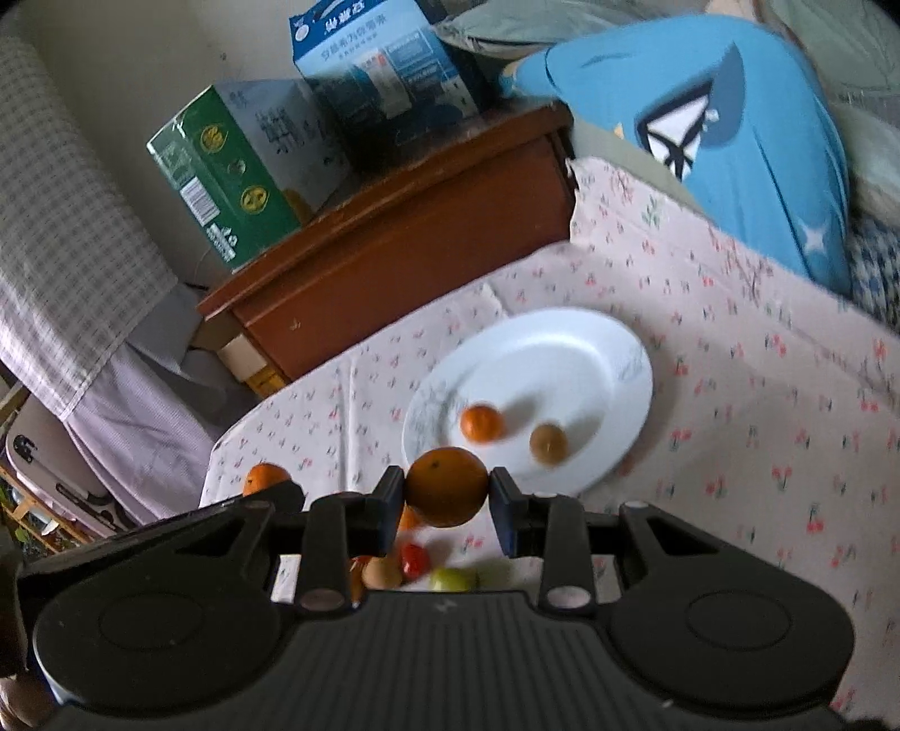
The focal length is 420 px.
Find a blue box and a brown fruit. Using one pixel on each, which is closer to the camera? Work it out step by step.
Blue box: at (373, 59), depth ≈ 48.7 cm
Brown fruit: at (445, 488), depth ≈ 13.0 cm
Depths: 13.0 < 48.7
Answer: brown fruit
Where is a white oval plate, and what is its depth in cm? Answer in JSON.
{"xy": [573, 369], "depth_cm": 32.3}
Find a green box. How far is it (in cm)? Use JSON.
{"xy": [251, 156], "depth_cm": 35.6}
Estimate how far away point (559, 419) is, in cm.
29.5
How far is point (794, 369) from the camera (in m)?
0.20
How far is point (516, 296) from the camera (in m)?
0.44
